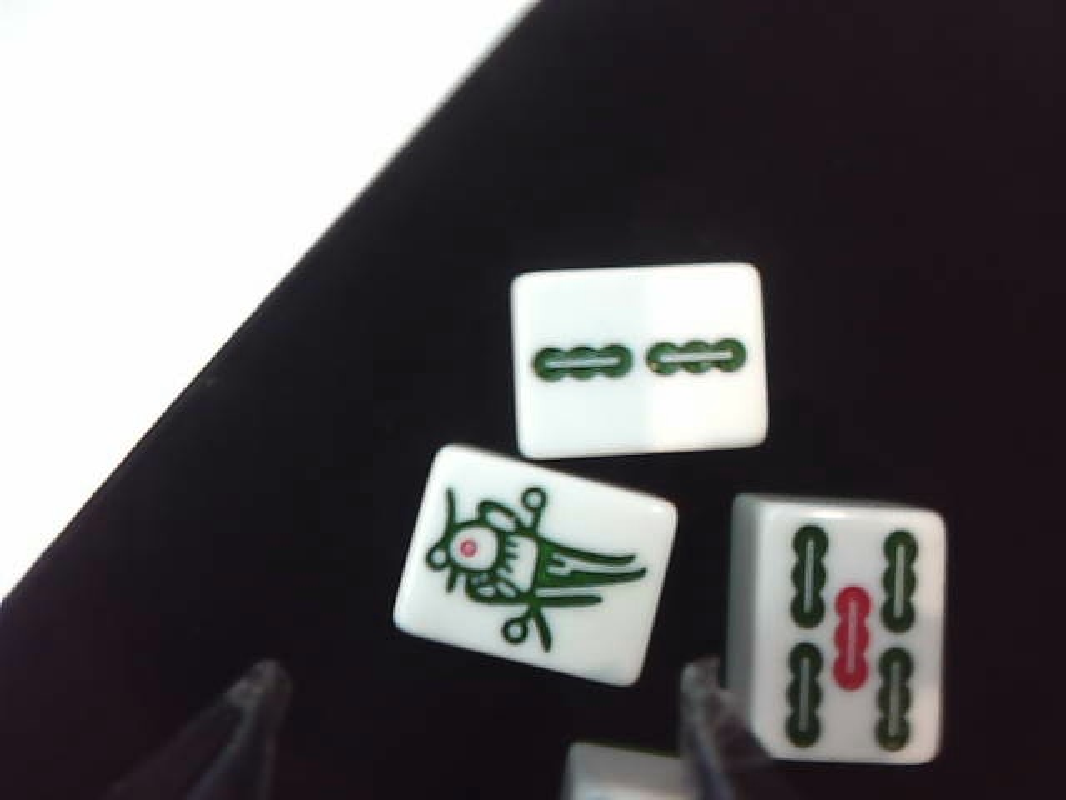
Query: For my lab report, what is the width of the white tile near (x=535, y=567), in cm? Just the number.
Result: 4.4
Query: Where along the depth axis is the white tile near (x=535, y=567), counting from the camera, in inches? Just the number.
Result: 5.1
